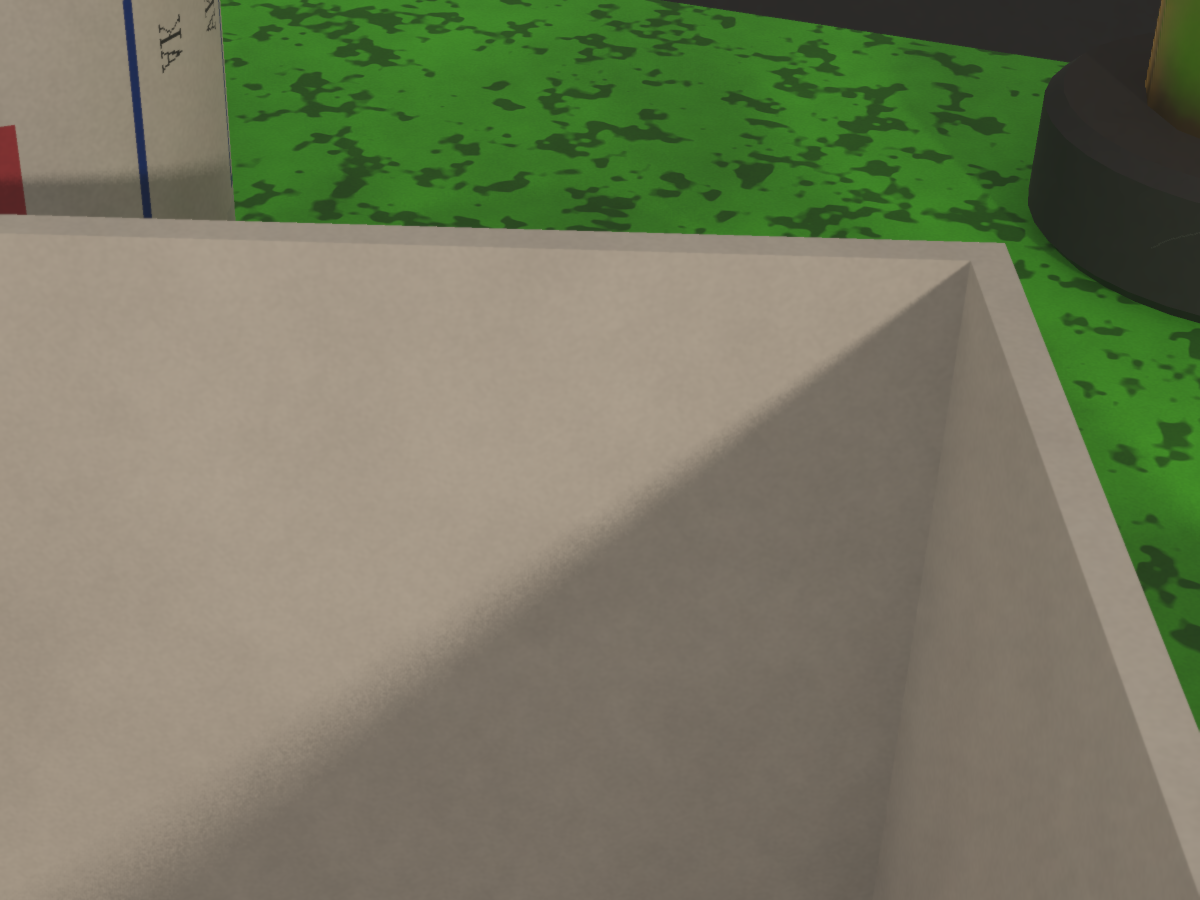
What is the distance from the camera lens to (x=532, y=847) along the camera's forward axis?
0.269m

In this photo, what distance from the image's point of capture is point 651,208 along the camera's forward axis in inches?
19.84

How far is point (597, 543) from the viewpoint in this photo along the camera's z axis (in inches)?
9.52

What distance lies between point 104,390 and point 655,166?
31.2 centimetres

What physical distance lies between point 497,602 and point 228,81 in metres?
0.352

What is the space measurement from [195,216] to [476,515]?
0.075 metres

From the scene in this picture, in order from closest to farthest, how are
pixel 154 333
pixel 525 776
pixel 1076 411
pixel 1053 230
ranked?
pixel 154 333 → pixel 525 776 → pixel 1076 411 → pixel 1053 230

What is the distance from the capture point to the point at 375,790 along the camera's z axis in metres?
0.263

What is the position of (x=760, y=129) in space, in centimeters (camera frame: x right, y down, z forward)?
(4.4, -8.8, 54.8)

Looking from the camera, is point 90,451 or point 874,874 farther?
point 874,874

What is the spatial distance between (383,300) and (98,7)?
65 mm

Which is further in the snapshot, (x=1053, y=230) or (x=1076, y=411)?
(x=1053, y=230)

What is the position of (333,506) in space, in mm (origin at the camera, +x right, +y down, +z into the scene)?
(-32, 7, 239)

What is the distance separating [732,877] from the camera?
273mm

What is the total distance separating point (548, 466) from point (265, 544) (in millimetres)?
36

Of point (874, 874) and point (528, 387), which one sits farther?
point (874, 874)

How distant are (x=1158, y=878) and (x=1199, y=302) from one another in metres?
0.329

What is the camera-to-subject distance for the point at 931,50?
603mm

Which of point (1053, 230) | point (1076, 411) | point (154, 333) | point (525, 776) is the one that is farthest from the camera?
point (1053, 230)

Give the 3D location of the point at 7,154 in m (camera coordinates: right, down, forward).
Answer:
(-0.076, -0.038, 0.257)

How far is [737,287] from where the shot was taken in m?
0.223

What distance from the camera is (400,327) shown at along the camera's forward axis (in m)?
0.225

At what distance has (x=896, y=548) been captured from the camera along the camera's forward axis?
9.56 inches
